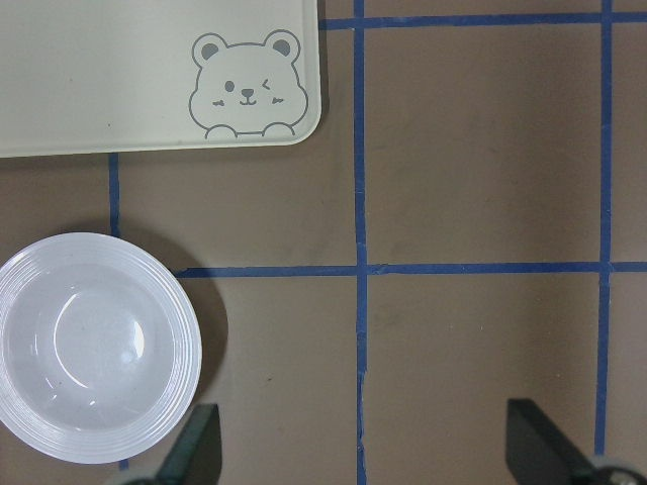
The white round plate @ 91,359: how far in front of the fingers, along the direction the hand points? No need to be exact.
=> Close to 304 millimeters.
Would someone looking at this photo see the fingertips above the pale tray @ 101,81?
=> No.
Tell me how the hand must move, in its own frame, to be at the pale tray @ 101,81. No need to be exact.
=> 231 millimeters to the left, 181 millimeters up and 318 millimeters forward, relative to the hand.
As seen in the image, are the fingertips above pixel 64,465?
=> Yes.
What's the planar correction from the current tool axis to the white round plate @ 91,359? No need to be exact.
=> To line the gripper up with the white round plate @ 91,359 in its own frame, it should move 249 millimeters to the left and 94 millimeters down.
